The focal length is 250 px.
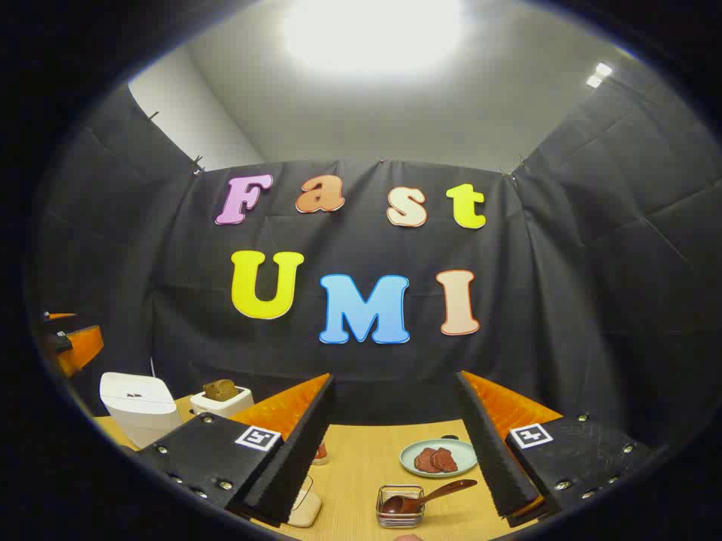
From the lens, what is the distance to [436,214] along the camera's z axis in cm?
109.4

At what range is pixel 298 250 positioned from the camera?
102.7cm

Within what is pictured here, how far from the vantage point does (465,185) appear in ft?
3.76

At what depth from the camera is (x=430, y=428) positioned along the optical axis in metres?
0.63

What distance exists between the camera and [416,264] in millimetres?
1020

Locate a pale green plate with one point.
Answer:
[438,457]

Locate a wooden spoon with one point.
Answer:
(430,494)

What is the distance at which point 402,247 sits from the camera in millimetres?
1047

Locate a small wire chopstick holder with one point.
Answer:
[400,508]

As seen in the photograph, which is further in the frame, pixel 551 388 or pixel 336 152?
pixel 336 152

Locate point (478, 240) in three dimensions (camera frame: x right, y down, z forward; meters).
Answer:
(0.551, -0.167, 1.041)

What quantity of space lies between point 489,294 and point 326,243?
2.474 ft

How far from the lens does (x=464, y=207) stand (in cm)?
110.2

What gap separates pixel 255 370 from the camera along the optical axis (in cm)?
88.5

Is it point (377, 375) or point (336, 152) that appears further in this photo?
point (336, 152)

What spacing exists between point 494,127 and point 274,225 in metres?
2.05

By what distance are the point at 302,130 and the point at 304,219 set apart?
2.02 metres

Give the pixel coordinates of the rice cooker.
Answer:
(136, 409)

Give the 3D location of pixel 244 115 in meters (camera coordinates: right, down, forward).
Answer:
(-1.487, -2.074, 2.047)

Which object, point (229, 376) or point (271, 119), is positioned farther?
point (271, 119)

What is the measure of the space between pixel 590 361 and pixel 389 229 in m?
1.06
